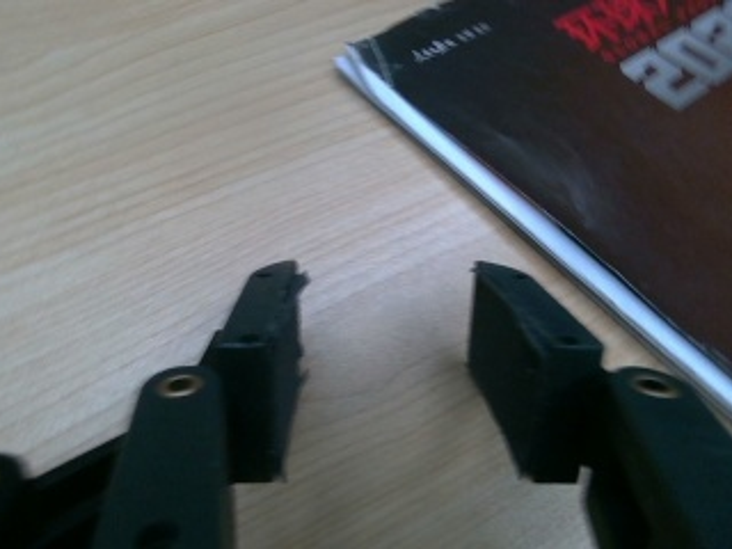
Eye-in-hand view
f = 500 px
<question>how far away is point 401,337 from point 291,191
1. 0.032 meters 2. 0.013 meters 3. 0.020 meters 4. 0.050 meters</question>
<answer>4.</answer>
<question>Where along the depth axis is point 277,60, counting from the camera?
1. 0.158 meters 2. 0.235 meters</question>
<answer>1.</answer>
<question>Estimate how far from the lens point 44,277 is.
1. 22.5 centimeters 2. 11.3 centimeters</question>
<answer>2.</answer>
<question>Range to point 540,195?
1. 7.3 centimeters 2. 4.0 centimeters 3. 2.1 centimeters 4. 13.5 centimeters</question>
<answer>4.</answer>
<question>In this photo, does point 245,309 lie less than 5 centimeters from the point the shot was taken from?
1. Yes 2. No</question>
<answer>2.</answer>
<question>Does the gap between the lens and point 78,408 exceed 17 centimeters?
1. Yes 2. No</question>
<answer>2.</answer>
